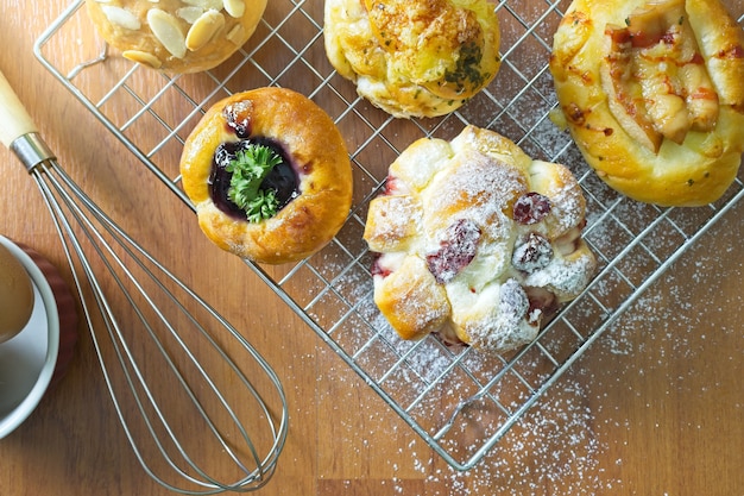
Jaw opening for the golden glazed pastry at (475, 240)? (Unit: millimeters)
That'd be about 95 mm.

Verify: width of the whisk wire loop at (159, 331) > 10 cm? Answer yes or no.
no

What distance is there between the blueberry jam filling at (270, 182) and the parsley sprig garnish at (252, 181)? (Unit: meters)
Around 0.010 m.

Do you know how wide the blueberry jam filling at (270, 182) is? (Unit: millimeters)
Something like 37 mm.

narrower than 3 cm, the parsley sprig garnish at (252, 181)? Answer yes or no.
yes

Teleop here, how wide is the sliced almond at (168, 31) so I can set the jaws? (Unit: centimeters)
I'd put it at 1.1 cm.

